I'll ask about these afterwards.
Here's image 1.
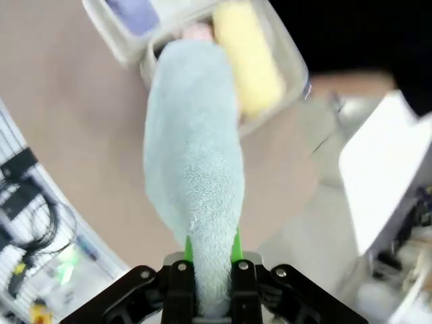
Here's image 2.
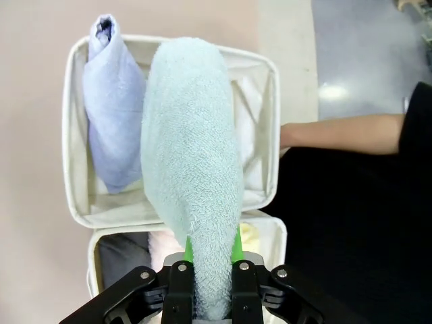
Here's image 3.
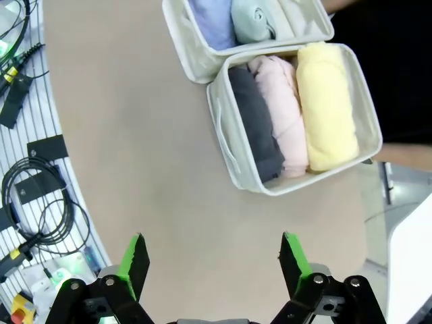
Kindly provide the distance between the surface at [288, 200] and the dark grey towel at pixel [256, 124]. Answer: They're about 20.1 cm apart.
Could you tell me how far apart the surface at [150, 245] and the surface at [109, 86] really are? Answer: Best guess: 31.8 cm.
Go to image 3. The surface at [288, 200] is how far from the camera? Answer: Depth: 50.8 cm.
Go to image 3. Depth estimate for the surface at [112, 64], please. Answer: Its depth is about 42.1 cm.
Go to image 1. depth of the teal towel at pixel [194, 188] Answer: 14.1 cm from the camera.
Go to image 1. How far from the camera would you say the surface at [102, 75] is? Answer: Close to 45.3 cm.
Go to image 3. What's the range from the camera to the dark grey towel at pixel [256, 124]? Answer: About 39.7 cm.
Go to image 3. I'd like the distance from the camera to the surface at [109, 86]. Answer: I'd say 42.3 cm.
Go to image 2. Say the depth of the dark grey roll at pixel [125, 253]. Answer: Estimated at 31.6 cm.
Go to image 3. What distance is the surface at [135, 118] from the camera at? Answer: It's 43.7 cm away.
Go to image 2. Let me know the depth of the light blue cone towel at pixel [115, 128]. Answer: It's about 27.1 cm away.
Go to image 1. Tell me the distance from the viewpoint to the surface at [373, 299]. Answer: 267.8 cm, roughly.
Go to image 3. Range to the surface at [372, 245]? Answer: Roughly 168.9 cm from the viewpoint.
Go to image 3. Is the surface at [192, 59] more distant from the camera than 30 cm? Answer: Yes
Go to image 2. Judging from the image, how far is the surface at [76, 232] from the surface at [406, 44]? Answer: That's roughly 378.3 cm.
